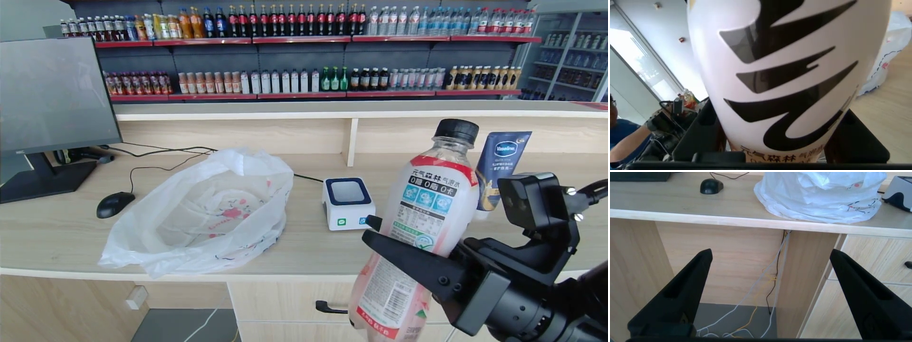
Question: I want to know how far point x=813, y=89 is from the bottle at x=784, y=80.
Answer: 1.1 cm.

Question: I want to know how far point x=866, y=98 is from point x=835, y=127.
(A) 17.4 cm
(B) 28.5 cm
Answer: (B)

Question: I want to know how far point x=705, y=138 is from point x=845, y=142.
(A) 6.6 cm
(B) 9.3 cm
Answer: (A)

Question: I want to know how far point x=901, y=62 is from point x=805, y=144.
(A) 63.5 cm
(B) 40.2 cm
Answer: (B)

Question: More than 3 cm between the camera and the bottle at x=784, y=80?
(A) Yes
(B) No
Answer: (A)

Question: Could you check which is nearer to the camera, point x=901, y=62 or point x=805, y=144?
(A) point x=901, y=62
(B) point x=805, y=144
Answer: (B)

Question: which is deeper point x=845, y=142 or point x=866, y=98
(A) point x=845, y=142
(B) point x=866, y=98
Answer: (B)

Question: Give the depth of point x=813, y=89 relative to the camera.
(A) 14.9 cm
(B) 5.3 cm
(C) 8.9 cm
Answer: (B)

